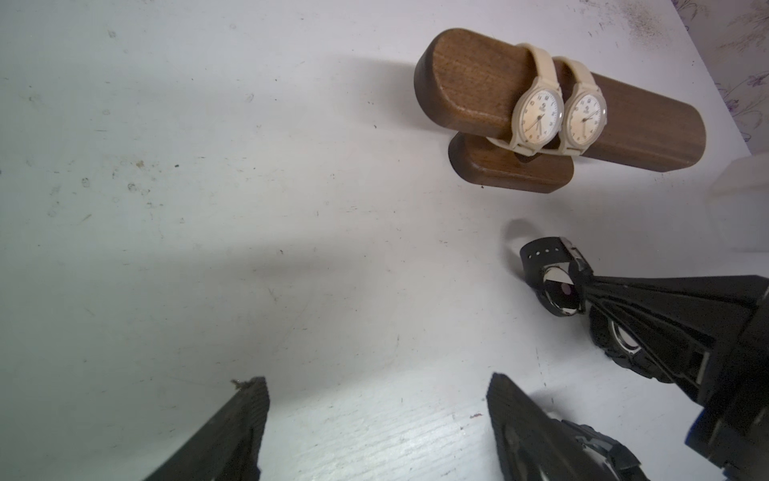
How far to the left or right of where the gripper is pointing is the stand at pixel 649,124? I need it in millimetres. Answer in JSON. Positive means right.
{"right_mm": 201}
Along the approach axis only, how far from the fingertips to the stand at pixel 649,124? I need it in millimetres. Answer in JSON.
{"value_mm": 151}
